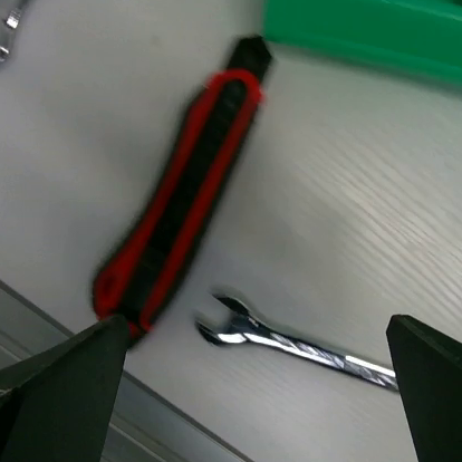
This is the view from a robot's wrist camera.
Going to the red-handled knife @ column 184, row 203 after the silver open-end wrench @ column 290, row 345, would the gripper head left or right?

left

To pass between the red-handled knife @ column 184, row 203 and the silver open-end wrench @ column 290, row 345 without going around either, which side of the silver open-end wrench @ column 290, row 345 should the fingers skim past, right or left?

left

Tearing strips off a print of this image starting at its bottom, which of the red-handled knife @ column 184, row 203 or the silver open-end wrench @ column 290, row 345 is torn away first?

the silver open-end wrench

